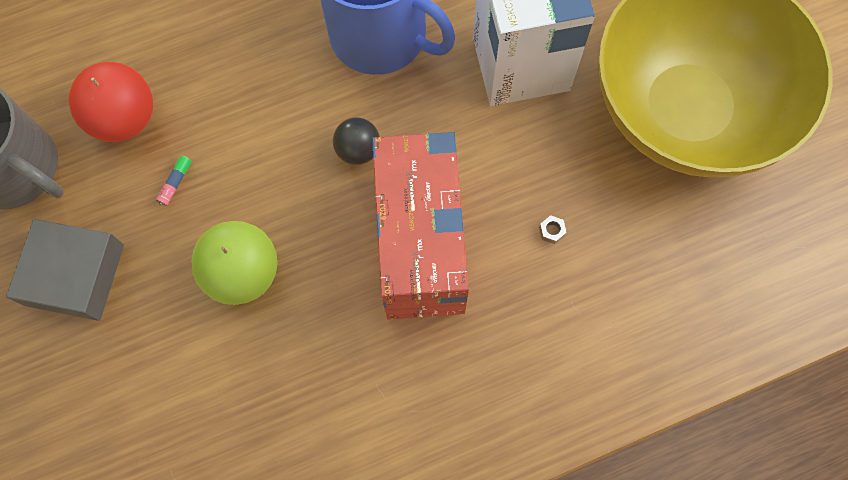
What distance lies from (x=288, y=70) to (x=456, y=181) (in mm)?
217

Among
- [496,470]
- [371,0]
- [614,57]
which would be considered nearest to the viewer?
[496,470]

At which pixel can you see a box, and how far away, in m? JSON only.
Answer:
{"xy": [420, 226], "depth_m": 0.621}

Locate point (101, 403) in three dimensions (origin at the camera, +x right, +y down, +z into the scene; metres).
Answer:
(-0.254, 0.129, 0.668)

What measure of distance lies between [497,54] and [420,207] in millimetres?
136

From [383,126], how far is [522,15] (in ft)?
0.548

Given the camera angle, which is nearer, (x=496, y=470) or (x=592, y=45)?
(x=496, y=470)

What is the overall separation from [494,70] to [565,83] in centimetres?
8.0

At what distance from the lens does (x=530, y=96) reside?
73.6 centimetres

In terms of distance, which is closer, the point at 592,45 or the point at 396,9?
the point at 396,9

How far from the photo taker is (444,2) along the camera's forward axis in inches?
30.33

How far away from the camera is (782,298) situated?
686 mm

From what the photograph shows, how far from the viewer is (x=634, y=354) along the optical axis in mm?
674

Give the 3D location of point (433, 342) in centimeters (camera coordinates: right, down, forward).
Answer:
(0.8, 8.2, 67.9)

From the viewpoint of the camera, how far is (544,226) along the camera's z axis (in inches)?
27.39

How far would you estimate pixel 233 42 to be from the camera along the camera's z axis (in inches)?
29.96

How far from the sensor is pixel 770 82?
722mm

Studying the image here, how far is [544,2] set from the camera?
63.0cm
